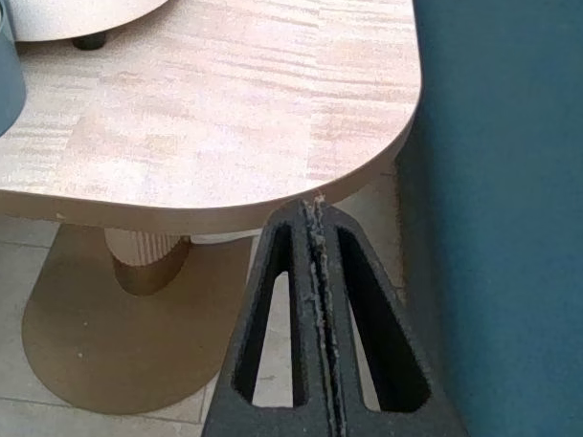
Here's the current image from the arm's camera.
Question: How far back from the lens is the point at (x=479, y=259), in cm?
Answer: 73.4 cm

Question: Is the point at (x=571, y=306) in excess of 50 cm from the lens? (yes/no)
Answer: yes

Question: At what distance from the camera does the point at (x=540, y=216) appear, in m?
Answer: 0.793 m

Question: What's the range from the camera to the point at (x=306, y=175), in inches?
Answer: 13.2 in

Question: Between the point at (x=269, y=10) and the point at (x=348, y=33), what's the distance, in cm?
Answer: 6.1 cm

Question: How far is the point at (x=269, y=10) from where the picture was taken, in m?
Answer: 0.454 m

